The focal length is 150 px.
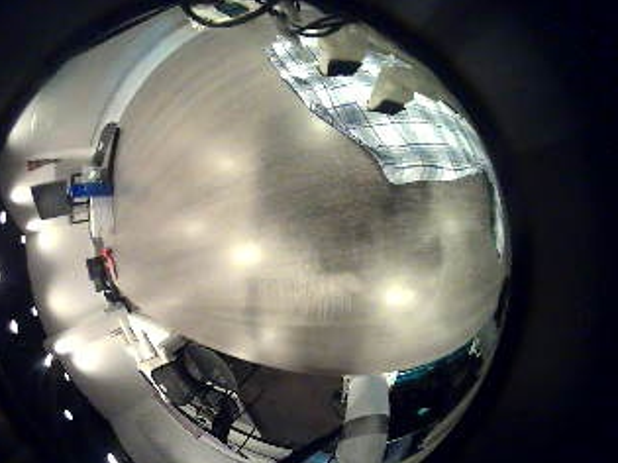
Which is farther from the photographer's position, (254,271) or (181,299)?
(181,299)

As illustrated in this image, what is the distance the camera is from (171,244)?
206 millimetres

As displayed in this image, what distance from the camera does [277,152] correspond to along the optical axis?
6.81 inches

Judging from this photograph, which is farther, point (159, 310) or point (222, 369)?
point (222, 369)

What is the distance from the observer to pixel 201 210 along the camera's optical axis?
0.629 ft

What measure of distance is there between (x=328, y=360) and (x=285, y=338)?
75 millimetres

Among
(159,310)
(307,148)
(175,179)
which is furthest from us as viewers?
(159,310)

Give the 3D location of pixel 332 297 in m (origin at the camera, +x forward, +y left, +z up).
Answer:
(0.172, -0.032, -0.076)

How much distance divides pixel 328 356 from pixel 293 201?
0.713ft

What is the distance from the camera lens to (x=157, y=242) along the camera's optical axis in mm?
213

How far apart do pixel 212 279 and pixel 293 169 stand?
0.673 ft

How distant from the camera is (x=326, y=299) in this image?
17.3 cm

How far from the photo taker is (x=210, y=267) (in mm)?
194

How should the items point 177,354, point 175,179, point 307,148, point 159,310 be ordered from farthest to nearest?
point 177,354 → point 159,310 → point 175,179 → point 307,148

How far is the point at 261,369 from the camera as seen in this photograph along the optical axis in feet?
3.465

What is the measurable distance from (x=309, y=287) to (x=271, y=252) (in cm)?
6.4

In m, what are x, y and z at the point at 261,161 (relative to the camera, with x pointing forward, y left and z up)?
(0.176, 0.053, 0.091)

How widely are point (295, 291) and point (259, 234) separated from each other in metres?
0.086

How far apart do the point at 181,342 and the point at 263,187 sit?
1.509 meters

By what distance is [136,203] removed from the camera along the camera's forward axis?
226mm

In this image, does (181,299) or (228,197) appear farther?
(181,299)

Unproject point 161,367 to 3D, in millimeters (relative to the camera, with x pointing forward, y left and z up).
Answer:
(372, 945, -978)

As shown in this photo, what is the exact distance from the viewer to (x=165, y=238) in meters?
0.208
